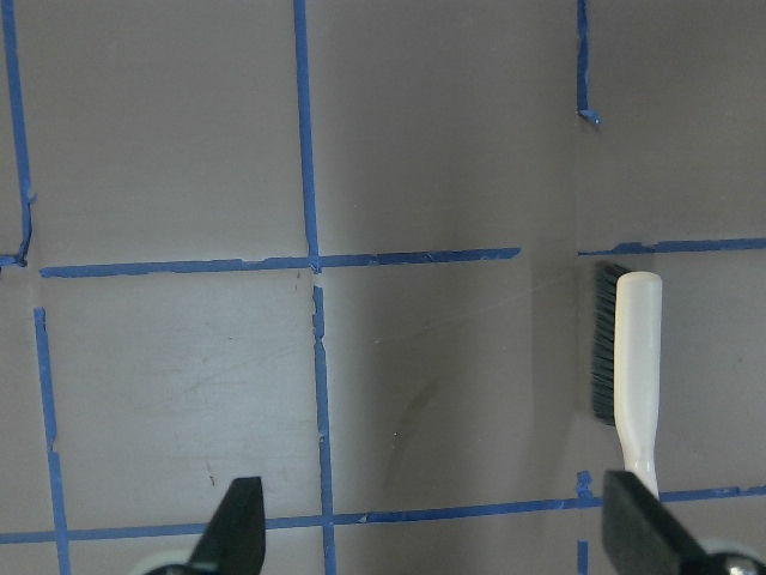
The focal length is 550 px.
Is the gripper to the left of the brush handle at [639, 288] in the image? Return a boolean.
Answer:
True
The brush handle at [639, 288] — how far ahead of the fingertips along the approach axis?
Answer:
It's 0.305 meters.
